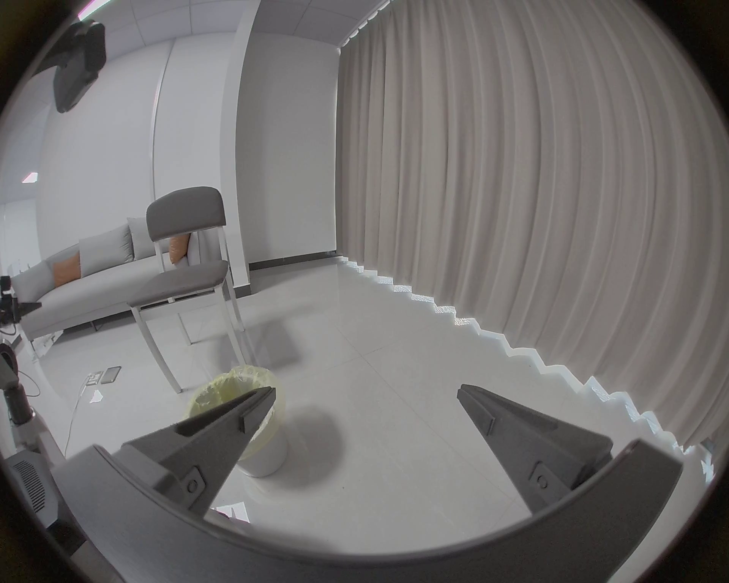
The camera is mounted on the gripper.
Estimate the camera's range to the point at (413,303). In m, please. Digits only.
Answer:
1.388
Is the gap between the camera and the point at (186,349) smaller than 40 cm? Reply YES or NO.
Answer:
NO.
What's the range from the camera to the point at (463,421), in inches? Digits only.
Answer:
22.3
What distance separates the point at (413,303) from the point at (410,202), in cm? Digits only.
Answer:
74.6
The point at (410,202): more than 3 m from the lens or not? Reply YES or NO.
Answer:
NO.
